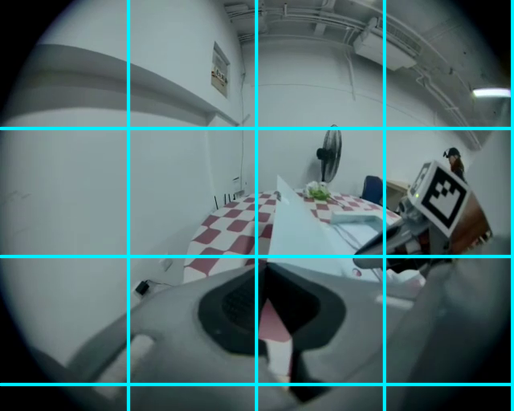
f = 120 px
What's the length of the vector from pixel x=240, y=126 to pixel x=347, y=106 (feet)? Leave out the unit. 5.5
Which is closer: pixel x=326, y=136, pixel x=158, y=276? pixel x=158, y=276
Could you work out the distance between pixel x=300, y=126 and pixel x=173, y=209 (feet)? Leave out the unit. 6.0
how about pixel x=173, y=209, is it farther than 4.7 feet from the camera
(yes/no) no
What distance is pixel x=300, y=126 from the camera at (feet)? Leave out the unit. 5.1
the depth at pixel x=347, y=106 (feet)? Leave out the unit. 4.3
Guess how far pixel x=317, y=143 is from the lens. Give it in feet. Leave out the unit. 5.3
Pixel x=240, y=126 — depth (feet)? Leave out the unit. 5.2
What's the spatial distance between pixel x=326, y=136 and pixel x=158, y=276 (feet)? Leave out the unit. 7.0
